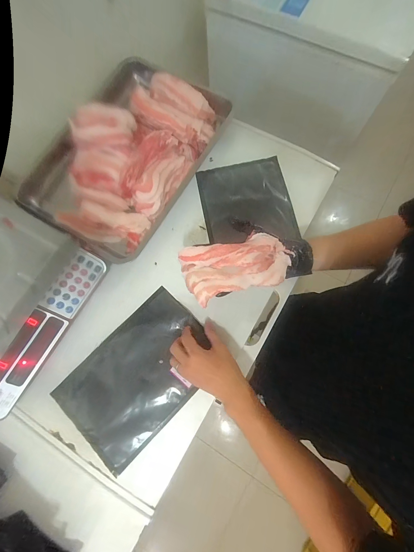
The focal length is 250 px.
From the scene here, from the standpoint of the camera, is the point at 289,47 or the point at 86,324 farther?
the point at 289,47

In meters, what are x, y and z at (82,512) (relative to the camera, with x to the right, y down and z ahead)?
(-0.220, 0.419, 0.448)

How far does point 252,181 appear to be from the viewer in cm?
59.3

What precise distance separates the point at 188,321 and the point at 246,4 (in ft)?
3.060

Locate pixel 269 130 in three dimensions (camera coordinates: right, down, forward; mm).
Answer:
(285, -660, 1143)

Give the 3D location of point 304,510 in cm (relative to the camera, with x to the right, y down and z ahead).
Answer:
(12.8, 30.9, 33.2)

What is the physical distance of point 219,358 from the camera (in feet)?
1.467

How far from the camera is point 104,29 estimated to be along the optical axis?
1038 mm

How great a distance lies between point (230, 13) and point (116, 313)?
0.958 m

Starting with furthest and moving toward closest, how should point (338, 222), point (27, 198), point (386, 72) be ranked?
point (338, 222)
point (386, 72)
point (27, 198)

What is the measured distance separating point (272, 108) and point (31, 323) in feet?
3.683

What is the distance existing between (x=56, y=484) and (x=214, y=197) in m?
0.644

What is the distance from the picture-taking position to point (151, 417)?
0.482 m

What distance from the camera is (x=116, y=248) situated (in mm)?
571

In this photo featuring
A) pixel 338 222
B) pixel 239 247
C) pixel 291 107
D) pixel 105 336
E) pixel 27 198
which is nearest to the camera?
pixel 239 247

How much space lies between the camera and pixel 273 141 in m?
0.617

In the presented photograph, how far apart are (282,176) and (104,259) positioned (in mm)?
459

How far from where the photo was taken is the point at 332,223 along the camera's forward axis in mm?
1764

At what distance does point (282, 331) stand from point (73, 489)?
0.552 metres

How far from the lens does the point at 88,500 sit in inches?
17.77

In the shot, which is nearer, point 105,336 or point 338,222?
point 105,336

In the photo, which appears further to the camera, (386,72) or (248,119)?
(248,119)

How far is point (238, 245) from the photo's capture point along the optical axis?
0.457 m
